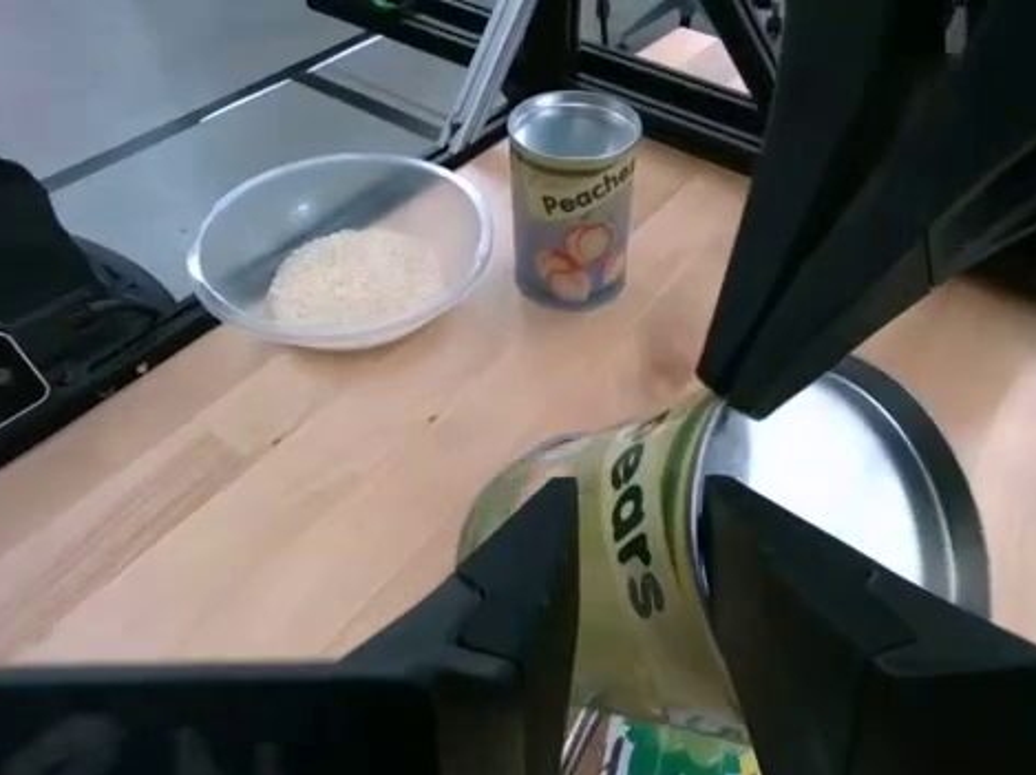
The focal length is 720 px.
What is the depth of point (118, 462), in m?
0.335
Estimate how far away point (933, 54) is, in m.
0.109
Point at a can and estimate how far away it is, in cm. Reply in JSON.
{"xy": [573, 129], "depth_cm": 36.4}
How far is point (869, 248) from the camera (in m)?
0.098
